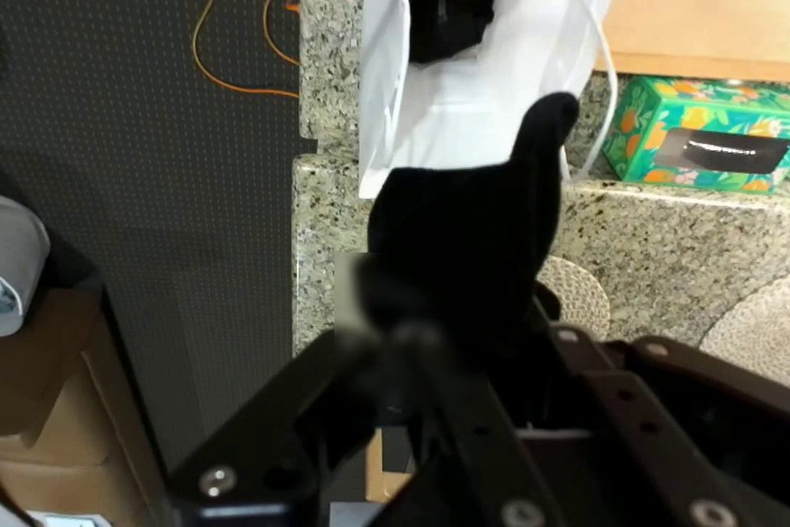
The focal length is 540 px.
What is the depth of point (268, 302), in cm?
217.3
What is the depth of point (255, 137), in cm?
168.8
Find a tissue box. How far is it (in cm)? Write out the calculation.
Position in the image: (706, 134)
Opposite edges: (707, 189), (717, 81)
Apparent span = sqrt((717 - 707)^2 + (189 - 81)^2) = 108 px
Physical span: about 13.9 cm
Distance = focal length * physical span / apparent span = 540 * 13.9 / 108 = 69.5 cm
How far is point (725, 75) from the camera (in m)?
0.694
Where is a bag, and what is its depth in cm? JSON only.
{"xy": [443, 108], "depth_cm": 57.9}
